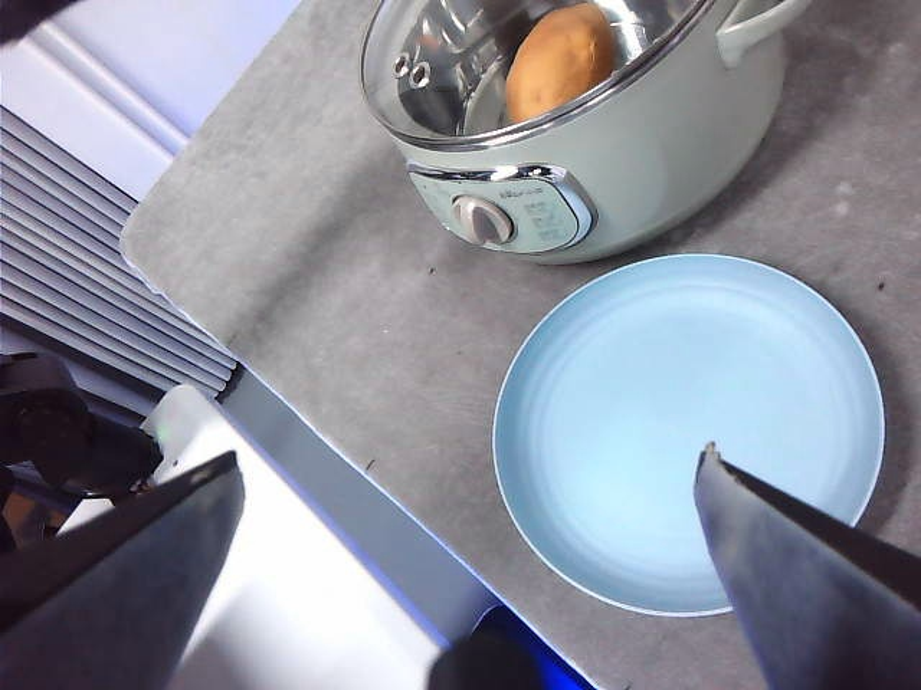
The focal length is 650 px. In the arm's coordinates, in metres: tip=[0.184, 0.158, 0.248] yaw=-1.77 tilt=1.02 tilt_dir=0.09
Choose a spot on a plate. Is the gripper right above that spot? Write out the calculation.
Plate: at (690, 433)
Going straight down, the gripper lands at: (679, 646)
Offset right in the image ≈ 0.026 m
Offset up in the image ≈ 0.103 m
Image right, in the arm's axes = (cos(yaw), sin(yaw)) = (cos(-1.77), sin(-1.77)) = (-0.198, -0.980)
Image up, in the arm's axes = (-sin(yaw), cos(yaw)) = (0.980, -0.198)
Move = offset right * image right + offset up * image up = 0.026 * (-0.198, -0.980) + 0.103 * (0.980, -0.198) = (0.096, -0.046) m
New position = tip + move = (0.184, 0.158) + (0.096, -0.046) = (0.280, 0.112) m
Distance to move = sqrt(0.096^2 + (-0.046)^2) = 0.106 m
Lined up (within 0.02 m)? 0.106 >= 0.02, so no
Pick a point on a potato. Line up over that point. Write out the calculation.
Potato: at (561, 61)
Going straight down, the gripper lands at: (679, 646)
Offset right in the image ≈ 0.004 m
Offset up in the image ≈ 0.304 m
Image right, in the arm's axes = (cos(yaw), sin(yaw)) = (cos(-1.77), sin(-1.77)) = (-0.198, -0.980)
Image up, in the arm's axes = (-sin(yaw), cos(yaw)) = (0.980, -0.198)
Move = offset right * image right + offset up * image up = 0.004 * (-0.198, -0.980) + 0.304 * (0.980, -0.198) = (0.297, -0.064) m
New position = tip + move = (0.184, 0.158) + (0.297, -0.064) = (0.481, 0.094) m
Distance to move = sqrt(0.297^2 + (-0.064)^2) = 0.304 m
Lined up before moving (within 0.02 m)? 0.304 >= 0.02, so no
